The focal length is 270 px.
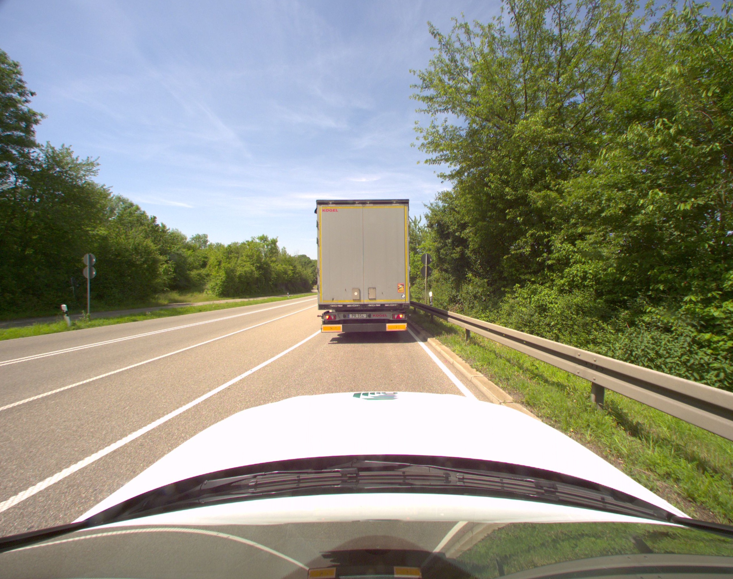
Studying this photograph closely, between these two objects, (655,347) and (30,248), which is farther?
(30,248)

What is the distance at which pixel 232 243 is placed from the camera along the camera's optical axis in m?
73.2

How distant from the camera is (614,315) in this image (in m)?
5.51

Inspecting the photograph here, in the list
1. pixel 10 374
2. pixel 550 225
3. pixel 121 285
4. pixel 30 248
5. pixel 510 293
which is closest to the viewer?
pixel 10 374

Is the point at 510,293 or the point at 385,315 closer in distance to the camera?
the point at 385,315

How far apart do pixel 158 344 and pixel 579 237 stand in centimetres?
1275

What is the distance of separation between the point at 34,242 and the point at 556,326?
27863mm

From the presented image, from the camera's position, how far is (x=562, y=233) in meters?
7.37

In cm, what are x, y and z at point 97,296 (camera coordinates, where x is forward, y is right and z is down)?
(2197, -2195, 69)

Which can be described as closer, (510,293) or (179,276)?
(510,293)

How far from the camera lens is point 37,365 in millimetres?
5754

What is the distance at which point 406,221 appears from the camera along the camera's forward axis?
7.79 metres

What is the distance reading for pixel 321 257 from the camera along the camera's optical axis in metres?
7.60

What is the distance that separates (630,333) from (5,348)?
49.2ft

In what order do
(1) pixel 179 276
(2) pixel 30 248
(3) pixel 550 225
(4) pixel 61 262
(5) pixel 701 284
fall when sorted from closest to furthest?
(5) pixel 701 284 → (3) pixel 550 225 → (2) pixel 30 248 → (4) pixel 61 262 → (1) pixel 179 276

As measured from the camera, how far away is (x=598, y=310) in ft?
19.6

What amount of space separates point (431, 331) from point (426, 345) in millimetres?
1633

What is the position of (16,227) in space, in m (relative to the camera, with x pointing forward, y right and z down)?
(15.98, -20.69, -3.48)

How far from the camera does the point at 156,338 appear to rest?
29.3 feet

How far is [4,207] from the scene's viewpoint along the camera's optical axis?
54.9ft

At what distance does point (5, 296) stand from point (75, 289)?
3.78 metres

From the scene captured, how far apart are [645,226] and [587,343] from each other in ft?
7.94

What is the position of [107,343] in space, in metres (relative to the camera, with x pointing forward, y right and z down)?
(8.14, -7.85, 1.64)
